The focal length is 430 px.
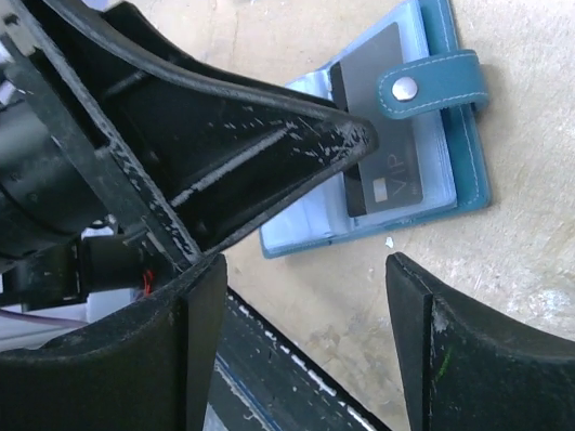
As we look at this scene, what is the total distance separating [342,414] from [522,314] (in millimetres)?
130

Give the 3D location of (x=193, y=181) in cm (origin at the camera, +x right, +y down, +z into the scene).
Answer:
(-3.2, -1.2, 14.9)

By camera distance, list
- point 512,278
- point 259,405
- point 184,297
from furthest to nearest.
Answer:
point 259,405 > point 512,278 > point 184,297

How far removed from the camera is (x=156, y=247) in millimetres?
151

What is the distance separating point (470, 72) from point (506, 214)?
5.9 centimetres

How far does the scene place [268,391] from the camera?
1.025 ft

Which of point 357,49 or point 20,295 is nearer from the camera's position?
point 357,49

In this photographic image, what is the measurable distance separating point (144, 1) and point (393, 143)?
42.5 centimetres

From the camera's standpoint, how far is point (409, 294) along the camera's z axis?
0.367 feet

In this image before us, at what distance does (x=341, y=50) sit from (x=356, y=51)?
0.022 m

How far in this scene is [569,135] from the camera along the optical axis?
148mm

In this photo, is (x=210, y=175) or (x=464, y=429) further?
(x=210, y=175)

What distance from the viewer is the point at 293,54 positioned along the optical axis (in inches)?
10.86

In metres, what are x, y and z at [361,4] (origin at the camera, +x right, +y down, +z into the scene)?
(0.040, -0.114, 0.227)

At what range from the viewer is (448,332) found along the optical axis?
0.266 feet

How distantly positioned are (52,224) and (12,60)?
0.214 ft

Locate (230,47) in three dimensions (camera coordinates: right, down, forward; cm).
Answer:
(-4.6, -13.5, 34.2)

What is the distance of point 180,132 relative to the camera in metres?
0.146

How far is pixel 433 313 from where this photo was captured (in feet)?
0.299

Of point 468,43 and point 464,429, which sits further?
point 468,43

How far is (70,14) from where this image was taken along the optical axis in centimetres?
12.0

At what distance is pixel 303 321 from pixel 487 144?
16.4cm

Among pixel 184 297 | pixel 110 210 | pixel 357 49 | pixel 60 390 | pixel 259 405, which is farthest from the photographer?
pixel 259 405
